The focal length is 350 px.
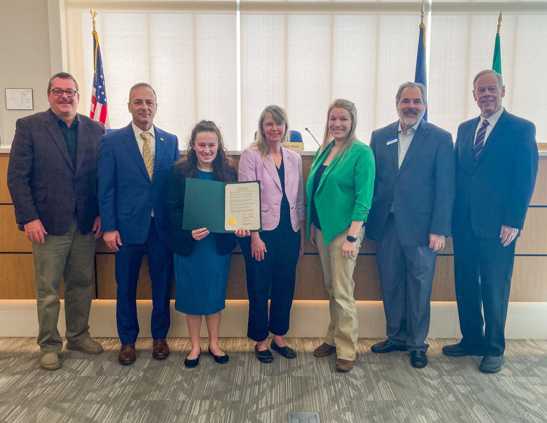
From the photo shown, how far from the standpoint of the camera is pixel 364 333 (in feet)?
8.37

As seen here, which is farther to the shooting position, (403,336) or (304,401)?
(403,336)

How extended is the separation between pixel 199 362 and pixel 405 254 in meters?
1.42

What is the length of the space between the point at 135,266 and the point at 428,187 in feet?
5.93

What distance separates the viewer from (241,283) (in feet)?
8.17

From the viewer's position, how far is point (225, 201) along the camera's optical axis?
197cm

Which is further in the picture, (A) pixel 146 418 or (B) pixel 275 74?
(B) pixel 275 74

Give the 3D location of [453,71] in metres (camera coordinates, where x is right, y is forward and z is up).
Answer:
(2.23, 4.36, 1.74)

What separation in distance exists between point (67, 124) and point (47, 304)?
3.59 ft

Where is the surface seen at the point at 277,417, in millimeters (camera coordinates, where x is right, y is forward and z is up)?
(19, 1634, -959)

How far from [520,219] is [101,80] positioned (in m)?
4.05

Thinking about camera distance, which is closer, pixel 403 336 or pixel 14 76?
pixel 403 336

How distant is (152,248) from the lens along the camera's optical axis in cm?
212

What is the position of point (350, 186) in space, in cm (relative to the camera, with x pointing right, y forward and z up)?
(43, 198, 14)

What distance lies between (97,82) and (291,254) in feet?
10.3

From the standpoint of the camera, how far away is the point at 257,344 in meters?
2.22

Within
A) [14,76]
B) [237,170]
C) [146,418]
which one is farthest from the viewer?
[14,76]

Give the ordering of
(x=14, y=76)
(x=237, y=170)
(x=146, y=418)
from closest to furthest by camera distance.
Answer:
(x=146, y=418) → (x=237, y=170) → (x=14, y=76)

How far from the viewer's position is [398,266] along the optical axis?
2195 millimetres

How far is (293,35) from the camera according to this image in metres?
4.26

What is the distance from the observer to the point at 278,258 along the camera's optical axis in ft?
6.84

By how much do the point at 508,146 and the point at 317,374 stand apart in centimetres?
169

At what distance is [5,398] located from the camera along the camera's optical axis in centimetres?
179
